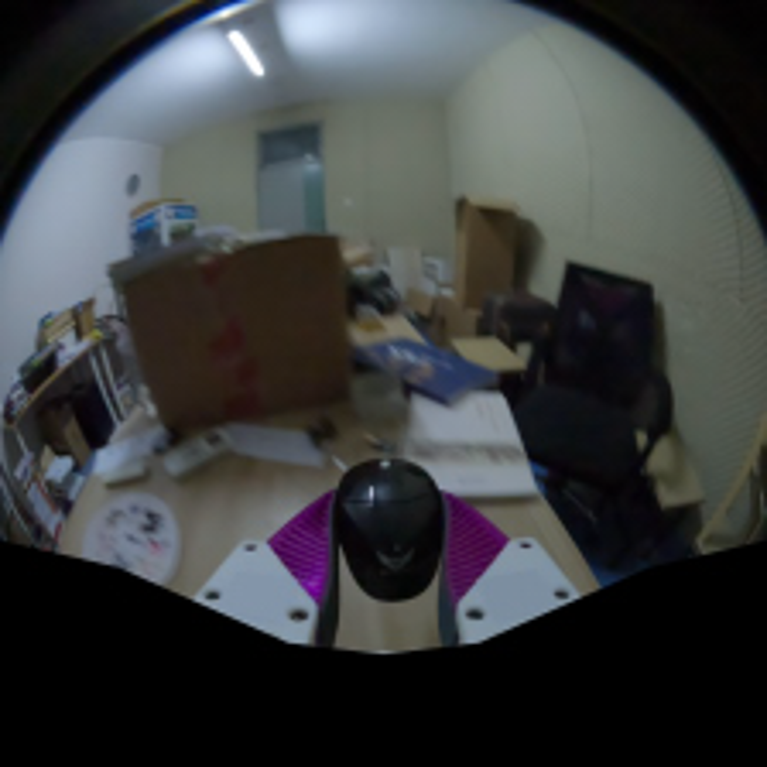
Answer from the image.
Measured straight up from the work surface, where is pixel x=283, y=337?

It's 15.0 cm up.

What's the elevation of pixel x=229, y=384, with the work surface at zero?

It's 7.9 cm up.

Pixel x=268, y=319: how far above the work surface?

It's 18.6 cm up.

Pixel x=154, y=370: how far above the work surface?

Its height is 13.9 cm.

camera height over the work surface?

It's 30.8 cm up.

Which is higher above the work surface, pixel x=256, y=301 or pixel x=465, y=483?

It's pixel x=256, y=301.

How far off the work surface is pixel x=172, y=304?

Its height is 24.9 cm.

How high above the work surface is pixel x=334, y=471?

It's 0.0 cm up.

